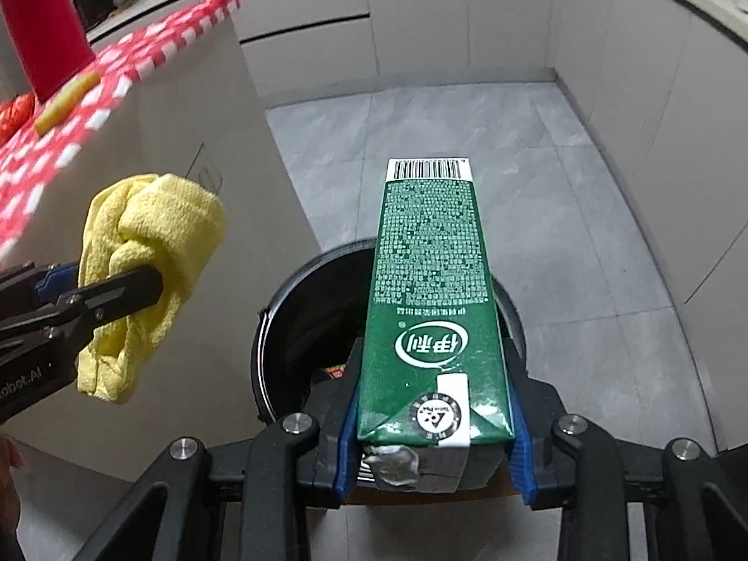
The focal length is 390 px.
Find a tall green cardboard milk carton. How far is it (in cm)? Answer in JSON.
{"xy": [433, 397], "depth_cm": 8.8}
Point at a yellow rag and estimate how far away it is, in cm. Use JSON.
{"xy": [166, 223], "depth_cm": 14.0}
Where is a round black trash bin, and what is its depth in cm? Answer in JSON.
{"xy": [313, 320], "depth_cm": 40.4}
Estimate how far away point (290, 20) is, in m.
1.453
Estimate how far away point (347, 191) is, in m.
1.411
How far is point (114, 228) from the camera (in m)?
0.133
